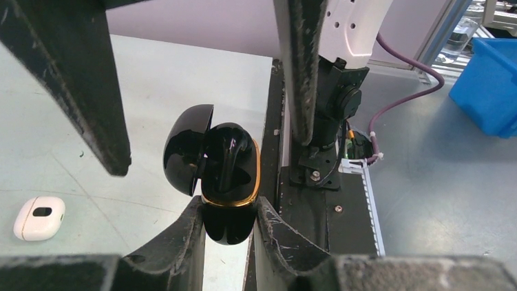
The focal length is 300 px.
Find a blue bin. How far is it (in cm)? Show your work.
Pixel: (489, 89)
Opposite edges: (488, 38), (488, 134)
Size in the image = 134 − 38 = 96 px
Physical size ≈ 16.9 cm
Depth = focal length × physical size / size in the image = 300 × 16.9 / 96 = 52.8 cm
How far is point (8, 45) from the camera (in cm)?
8.8
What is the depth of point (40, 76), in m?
0.094
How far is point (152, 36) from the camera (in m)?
0.701
